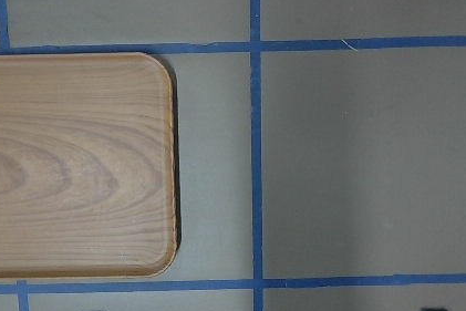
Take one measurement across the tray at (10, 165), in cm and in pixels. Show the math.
Real size ≈ 22.4 cm
Opposite edges: (16, 55), (20, 277)
Apparent size = √((20 - 16)² + (277 - 55)²) = 222 px
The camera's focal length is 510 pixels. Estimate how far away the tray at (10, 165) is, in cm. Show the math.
Distance = focal length × real size / apparent size = 510 × 22.4 / 222 = 51.5 cm
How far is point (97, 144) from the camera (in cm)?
50.8
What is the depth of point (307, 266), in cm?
52.6
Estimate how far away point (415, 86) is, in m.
0.502
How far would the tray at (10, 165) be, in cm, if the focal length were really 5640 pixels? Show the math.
Distance = focal length × real size / apparent size = 5640 × 22.4 / 222 = 569.1 cm
